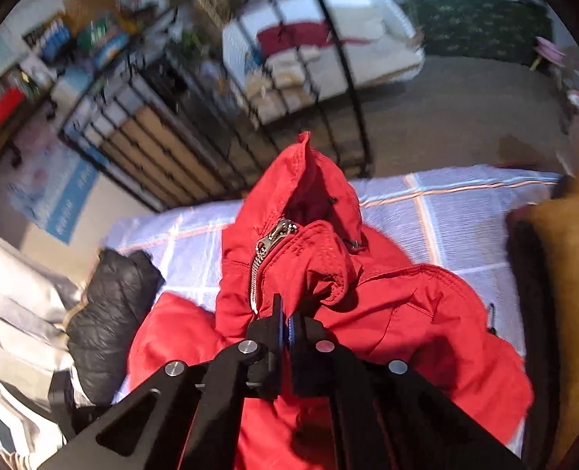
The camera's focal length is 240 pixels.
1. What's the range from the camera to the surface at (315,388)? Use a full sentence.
The depth at the surface at (315,388) is 6.5 cm.
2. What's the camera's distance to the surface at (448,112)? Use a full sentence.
The surface at (448,112) lies at roughly 103.7 cm from the camera.
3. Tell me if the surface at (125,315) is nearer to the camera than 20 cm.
Nope
